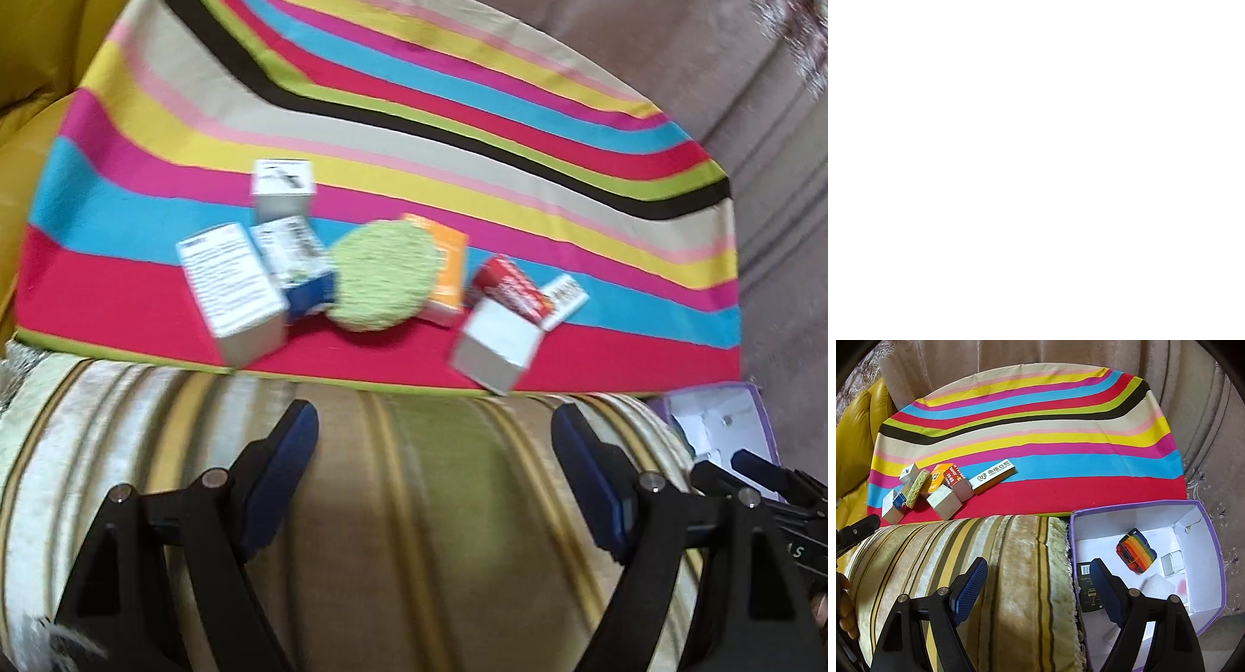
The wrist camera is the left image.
Input: The red carton located at 514,288 or the blue-and-white carton located at 301,265, which one's closer? Answer in a sentence.
Output: The blue-and-white carton sits closer.
Input: At what distance from the camera does the striped tabletop located at 490,111 appear? Answer in a sentence.
Output: Its depth is about 48.2 centimeters.
Input: Is the printed white carton located at 232,286 at a shallower depth than the small white box located at 283,187?
Output: yes
